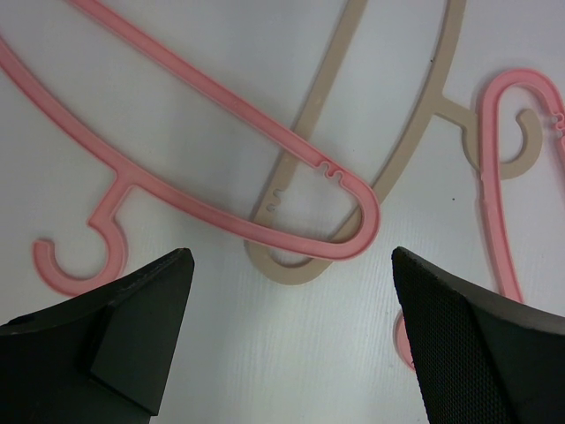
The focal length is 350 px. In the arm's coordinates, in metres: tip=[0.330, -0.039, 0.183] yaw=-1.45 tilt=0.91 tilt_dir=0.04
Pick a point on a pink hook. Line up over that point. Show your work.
Pink hook: at (532, 79)
Spot straight below the gripper: (272, 240)
Offset right in the image ~ 0.249 m
Offset up in the image ~ 0.153 m
Image right, in the arm's axes = (cos(yaw), sin(yaw)) = (cos(-1.45), sin(-1.45)) = (0.121, -0.993)
Image up, in the arm's axes = (-sin(yaw), cos(yaw)) = (0.993, 0.121)
Move = offset right * image right + offset up * image up = 0.249 * (0.121, -0.993) + 0.153 * (0.993, 0.121) = (0.182, -0.229) m
Target = tip + move = (0.330, -0.039) + (0.182, -0.229) = (0.512, -0.268) m
Length of the move = sqrt(0.182**2 + (-0.229)**2) = 0.293 m
Lined up already (within 0.02 m)? 0.293 >= 0.02, so no
